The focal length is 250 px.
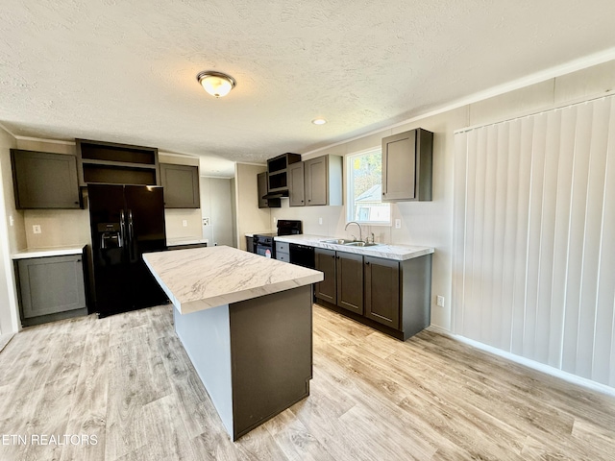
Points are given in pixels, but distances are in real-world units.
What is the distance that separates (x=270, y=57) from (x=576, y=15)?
5.73 feet

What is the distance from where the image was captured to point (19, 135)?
10.7 feet

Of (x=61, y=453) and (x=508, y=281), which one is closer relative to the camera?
(x=61, y=453)

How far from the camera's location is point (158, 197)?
364cm

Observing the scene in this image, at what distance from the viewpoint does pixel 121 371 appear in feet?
6.94

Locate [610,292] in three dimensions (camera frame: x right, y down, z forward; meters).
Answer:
(2.12, 0.43, 1.76)

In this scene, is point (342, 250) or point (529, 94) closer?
point (529, 94)

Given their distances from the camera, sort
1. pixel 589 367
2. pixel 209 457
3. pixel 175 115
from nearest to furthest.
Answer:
1. pixel 209 457
2. pixel 589 367
3. pixel 175 115

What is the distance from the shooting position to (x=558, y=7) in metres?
1.32

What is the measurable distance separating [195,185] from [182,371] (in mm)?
3112

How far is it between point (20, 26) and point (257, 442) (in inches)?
104

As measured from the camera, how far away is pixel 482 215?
236 cm

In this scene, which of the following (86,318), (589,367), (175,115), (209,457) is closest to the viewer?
(209,457)

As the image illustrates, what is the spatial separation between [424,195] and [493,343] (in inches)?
60.7

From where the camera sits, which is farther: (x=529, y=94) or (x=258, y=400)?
(x=529, y=94)

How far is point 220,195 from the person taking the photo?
7.50m

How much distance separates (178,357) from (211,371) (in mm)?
834

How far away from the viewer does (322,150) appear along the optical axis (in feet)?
14.0

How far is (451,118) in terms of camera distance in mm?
2559

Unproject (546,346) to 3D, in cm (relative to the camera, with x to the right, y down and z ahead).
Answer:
(194, 94, 204)

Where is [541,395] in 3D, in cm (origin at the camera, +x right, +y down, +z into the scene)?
(166, 117, 179)

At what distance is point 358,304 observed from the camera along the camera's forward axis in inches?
116

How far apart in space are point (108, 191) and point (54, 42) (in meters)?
2.18
